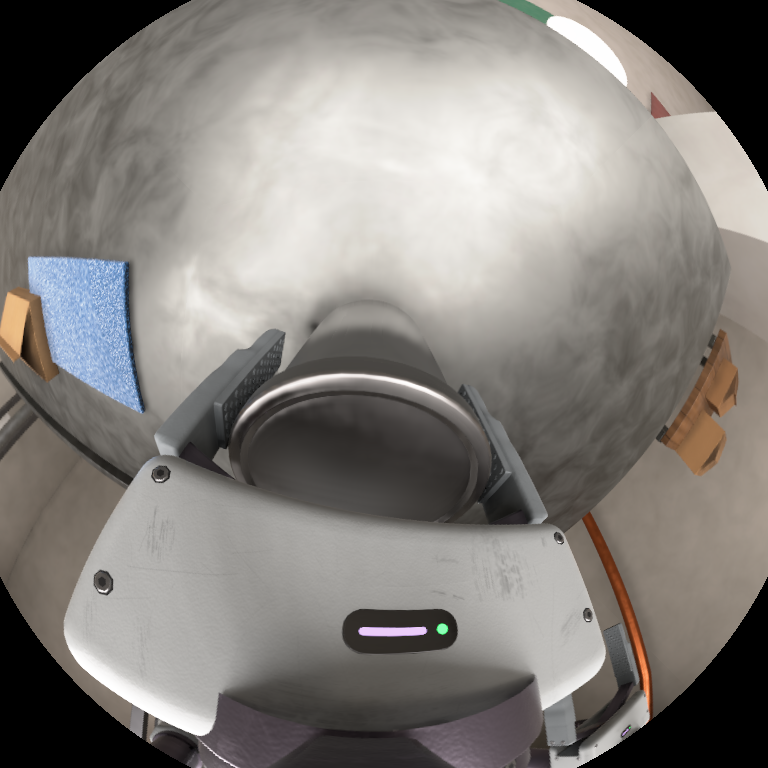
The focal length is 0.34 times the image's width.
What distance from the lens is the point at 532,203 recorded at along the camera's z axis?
0.120 m

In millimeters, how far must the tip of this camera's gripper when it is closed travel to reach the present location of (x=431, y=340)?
51

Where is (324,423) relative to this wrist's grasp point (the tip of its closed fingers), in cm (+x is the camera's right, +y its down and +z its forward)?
(-0.9, 1.6, -7.9)

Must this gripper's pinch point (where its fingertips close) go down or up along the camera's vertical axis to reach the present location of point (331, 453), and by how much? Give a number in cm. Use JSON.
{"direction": "down", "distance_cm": 2.6}

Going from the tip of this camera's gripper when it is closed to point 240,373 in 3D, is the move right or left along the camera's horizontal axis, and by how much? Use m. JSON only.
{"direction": "left", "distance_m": 0.048}

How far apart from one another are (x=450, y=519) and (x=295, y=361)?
0.279ft

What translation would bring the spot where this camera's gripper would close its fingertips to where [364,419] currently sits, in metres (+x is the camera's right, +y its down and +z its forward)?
(0.002, 0.015, -0.079)

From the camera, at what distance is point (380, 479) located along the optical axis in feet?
0.260

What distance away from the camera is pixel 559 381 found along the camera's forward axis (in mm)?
188

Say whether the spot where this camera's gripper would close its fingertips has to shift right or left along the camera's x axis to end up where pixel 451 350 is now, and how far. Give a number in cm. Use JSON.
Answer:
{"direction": "right", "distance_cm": 5.3}

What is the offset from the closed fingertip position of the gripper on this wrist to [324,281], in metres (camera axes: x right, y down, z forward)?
(-0.030, -0.058, 0.003)

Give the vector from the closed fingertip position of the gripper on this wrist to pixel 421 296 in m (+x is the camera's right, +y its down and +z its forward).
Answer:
(0.030, -0.050, 0.009)

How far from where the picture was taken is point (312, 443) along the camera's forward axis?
0.071m

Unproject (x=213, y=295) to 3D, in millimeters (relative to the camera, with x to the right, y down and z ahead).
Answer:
(-120, -62, 148)

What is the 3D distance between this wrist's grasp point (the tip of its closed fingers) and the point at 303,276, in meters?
0.075

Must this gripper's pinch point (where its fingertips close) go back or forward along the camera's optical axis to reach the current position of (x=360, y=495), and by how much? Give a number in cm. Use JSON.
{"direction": "back", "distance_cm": 6.2}

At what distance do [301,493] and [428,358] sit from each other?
70 mm

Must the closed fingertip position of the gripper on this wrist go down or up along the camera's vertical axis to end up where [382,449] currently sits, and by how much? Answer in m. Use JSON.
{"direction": "down", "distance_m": 0.024}

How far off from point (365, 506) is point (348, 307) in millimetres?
103

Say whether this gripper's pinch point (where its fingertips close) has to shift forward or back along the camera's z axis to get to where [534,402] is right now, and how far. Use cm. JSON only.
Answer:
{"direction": "forward", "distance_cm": 5.3}
